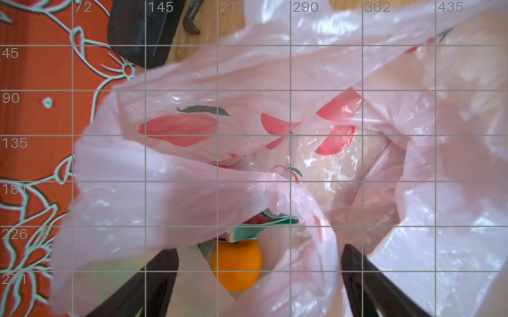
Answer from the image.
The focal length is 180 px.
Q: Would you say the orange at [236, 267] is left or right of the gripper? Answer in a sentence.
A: It's left for the orange at [236, 267].
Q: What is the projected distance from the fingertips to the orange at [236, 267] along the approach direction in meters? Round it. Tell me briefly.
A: 0.08m along the approach axis.
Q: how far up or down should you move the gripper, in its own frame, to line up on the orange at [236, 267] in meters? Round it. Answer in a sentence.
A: I'd say 0.14m down.
